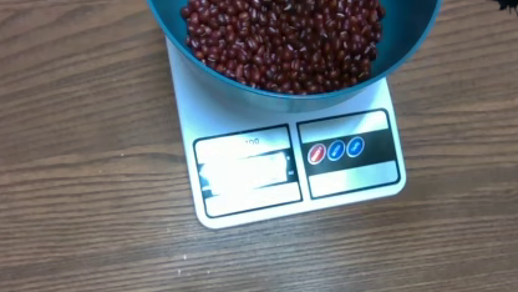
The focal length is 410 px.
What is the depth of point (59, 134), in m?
0.293
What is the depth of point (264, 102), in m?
0.226
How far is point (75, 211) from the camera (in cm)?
28.5
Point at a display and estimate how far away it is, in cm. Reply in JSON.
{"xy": [247, 175], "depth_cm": 28.3}
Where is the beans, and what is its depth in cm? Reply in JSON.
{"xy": [280, 34], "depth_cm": 26.0}
